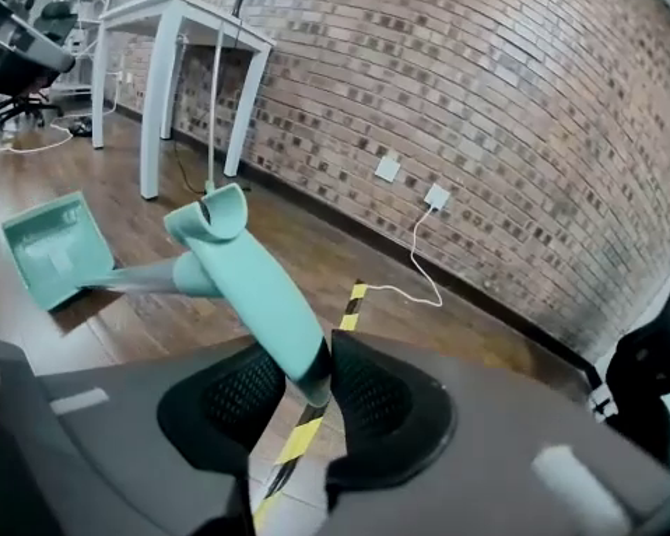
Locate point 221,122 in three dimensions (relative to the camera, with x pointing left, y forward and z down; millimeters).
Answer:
(664, 942, -847)

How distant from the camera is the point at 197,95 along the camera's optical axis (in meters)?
0.87

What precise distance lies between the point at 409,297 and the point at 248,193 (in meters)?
0.93

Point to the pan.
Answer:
[59, 242]

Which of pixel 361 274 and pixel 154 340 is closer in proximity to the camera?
pixel 154 340

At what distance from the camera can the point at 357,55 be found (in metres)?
0.63

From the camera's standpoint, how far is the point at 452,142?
29.33 inches

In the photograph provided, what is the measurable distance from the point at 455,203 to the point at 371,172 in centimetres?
41.4

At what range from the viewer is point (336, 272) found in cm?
83.9

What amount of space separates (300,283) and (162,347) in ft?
1.45

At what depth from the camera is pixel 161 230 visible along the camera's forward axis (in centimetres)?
57.2

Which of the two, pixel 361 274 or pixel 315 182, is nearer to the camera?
pixel 361 274

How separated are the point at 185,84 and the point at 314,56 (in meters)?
0.94

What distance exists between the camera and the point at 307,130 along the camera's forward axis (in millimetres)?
875

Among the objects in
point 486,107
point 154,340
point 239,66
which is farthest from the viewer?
point 239,66

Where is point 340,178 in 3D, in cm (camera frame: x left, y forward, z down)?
(-3.4, 96.4, -43.3)

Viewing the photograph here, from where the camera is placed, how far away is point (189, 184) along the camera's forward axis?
81.8 cm

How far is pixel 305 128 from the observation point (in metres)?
0.87
